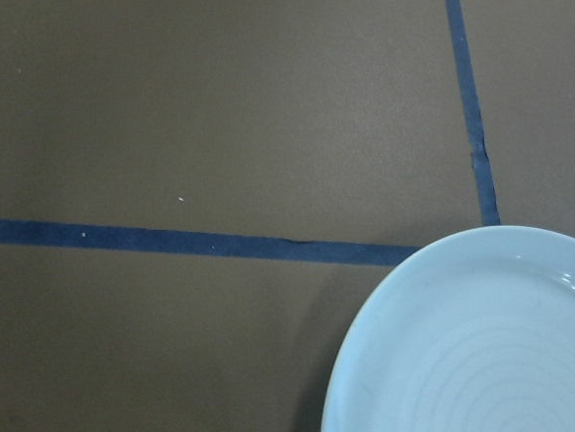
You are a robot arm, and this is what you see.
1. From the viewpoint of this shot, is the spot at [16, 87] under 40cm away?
yep
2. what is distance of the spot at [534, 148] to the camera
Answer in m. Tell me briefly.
From the lens, the spot at [534, 148] is about 0.242m away.
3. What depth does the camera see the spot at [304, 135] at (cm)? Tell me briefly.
The camera is separated from the spot at [304, 135] by 22.0cm.
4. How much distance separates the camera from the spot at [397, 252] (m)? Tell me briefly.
Relative to the camera, the spot at [397, 252] sits at a depth of 0.208m.
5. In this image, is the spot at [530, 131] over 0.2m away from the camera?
yep
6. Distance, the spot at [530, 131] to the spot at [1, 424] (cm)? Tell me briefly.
The segment joining the spot at [530, 131] and the spot at [1, 424] has a length of 27.2cm.
